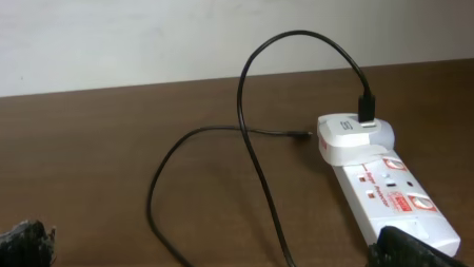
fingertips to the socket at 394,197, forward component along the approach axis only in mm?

171 mm

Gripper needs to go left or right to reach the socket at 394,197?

right

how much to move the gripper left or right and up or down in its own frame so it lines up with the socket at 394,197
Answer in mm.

right by 158 mm, then down by 119 mm

